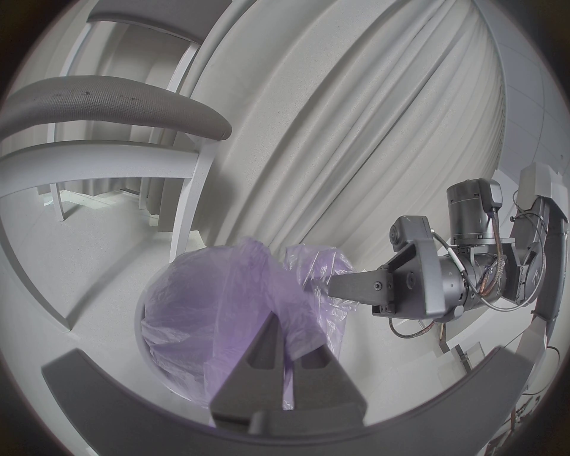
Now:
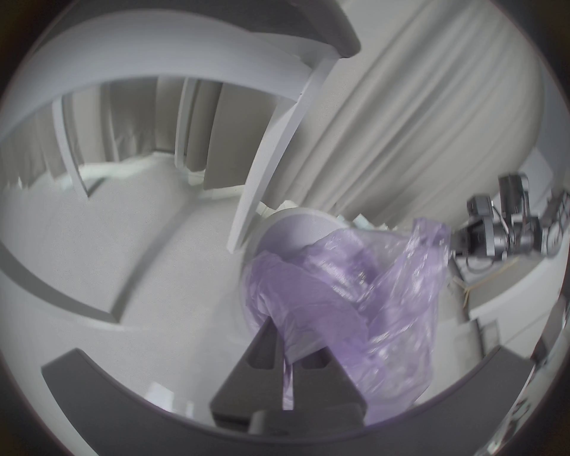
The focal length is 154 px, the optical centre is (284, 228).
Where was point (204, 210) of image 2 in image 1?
[155, 250]
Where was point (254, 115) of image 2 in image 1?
hidden
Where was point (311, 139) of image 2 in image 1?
[243, 194]
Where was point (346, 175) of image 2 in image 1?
[281, 224]
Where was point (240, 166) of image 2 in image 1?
hidden
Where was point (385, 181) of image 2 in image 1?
[328, 228]
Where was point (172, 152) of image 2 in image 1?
[137, 194]
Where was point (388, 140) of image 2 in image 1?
[315, 192]
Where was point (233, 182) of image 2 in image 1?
hidden
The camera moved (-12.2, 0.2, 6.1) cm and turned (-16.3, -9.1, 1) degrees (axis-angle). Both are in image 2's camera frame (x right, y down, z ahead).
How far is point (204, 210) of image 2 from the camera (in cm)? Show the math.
Match in image 1: (155, 250)
Lens distortion: too large to triangulate
Depth by eye ≈ 41.9 cm
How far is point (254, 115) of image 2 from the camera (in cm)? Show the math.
Match in image 1: hidden, so can't triangulate
Depth by eye ≈ 31.9 cm
